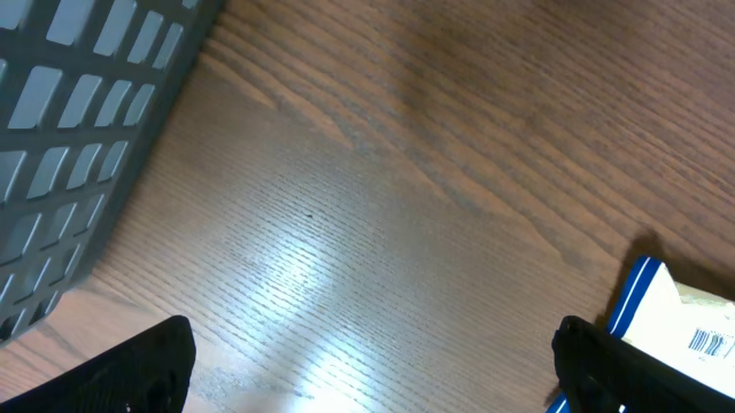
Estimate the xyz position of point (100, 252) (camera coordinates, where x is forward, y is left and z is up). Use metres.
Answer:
(0.276, 0.202, -0.034)

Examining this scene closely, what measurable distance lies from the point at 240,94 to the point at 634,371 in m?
0.25

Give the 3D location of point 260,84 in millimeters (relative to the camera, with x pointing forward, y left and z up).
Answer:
(250, 74, 83)

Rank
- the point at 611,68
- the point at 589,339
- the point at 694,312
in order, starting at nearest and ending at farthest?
1. the point at 589,339
2. the point at 611,68
3. the point at 694,312

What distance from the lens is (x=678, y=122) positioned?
0.24m

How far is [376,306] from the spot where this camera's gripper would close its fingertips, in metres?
0.18

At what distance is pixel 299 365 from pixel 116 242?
0.540ft

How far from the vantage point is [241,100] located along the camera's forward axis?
253mm

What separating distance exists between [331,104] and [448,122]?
0.258 ft

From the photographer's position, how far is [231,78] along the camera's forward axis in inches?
9.87

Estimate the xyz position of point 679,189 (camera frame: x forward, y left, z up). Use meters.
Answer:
(0.244, -0.204, 0.012)

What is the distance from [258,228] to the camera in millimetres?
266

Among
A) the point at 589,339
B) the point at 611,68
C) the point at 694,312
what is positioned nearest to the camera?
the point at 589,339

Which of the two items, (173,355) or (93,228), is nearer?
(173,355)

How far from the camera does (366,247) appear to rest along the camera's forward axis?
26.3cm

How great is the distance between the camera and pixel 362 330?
0.897 feet

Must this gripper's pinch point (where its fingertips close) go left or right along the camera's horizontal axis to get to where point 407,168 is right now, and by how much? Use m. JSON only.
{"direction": "right", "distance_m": 0.026}

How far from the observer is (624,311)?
0.842ft

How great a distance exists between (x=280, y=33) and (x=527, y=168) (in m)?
0.19

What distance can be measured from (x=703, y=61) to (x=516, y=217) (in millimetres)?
148

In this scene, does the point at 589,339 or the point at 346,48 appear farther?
the point at 346,48

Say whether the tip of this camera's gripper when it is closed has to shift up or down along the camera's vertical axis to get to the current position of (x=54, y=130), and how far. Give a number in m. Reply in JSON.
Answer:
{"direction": "up", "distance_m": 0.066}

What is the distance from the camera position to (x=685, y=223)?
24.7 centimetres

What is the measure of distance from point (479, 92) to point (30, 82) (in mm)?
224

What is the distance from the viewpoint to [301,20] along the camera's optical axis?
242 mm

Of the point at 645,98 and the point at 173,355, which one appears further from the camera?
the point at 645,98

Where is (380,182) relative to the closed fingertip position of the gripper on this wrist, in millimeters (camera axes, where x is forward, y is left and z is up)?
(160, -8, 50)
